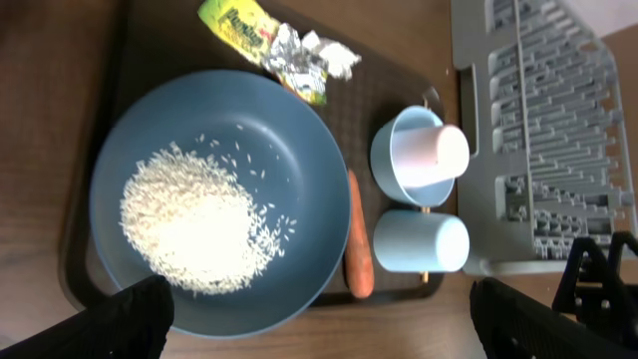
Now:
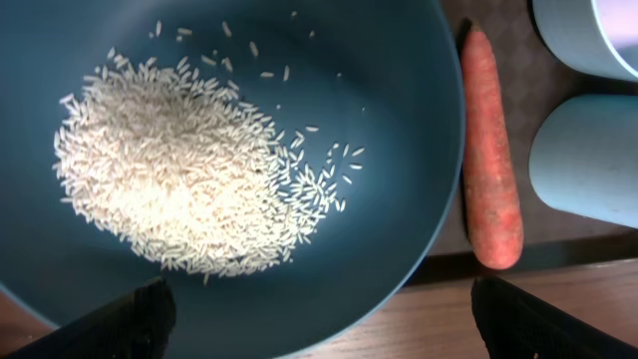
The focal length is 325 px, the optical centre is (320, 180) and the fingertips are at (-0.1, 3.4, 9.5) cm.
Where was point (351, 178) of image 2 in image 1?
[288, 237]
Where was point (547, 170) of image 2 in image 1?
[381, 246]
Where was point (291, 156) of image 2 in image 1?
[258, 218]
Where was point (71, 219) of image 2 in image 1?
[120, 238]
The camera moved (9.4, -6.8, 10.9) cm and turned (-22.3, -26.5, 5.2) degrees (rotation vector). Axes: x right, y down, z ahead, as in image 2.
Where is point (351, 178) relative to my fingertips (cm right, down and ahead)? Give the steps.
In image 1: (288, 237)
Lens distortion: small
Without the rotation = (288, 237) rotated by (22.3, 26.5, -5.2) degrees = (446, 101)
Disparity in x = 446 - 351 = 95 px
Pixels from centre = 446 - 320 = 126 px
Depth = (focal length * move right - pixels from centre * move ahead) / disparity = (325 * 9.4 - 126 * 10.9) / 95 = (3055 - 1373.4) / 95 = 1681.6 / 95 = 17.7 cm
Right of the camera = (x - centre x) * depth / focal length = (351 - 320) * 17.7 / 325 = 1.7 cm
Down from the camera = (y - centre y) * depth / focal length = (178 - 180) * 17.7 / 325 = -0.1 cm
Offset = (right, down, depth) - fingertips = (1.7, -0.1, 17.7) - (-0.1, 3.4, 9.5) = (1.8, -3.5, 8.2) cm
Between the fingers? no
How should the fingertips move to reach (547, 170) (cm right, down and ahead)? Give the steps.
In image 1: (381, 246)
Lens distortion: small
Without the rotation = (381, 246) rotated by (22.3, 26.5, -5.2) degrees = (569, 100)
Disparity in y = 100 - 170 = -70 px
Pixels from centre = 100 - 180 = -80 px
Depth = (focal length * move down - pixels from centre * move ahead) / disparity = (325 * (-6.8) - (-80) * 10.9) / (-70) = (-2210 - (-872)) / (-70) = -1338 / (-70) = 19.1 cm
Right of the camera ~ 13.5 cm
Down from the camera ~ -0.6 cm
Offset = (right, down, depth) - fingertips = (13.5, -0.6, 19.1) - (-0.1, 3.4, 9.5) = (13.6, -4.0, 9.6) cm
Between the fingers? no
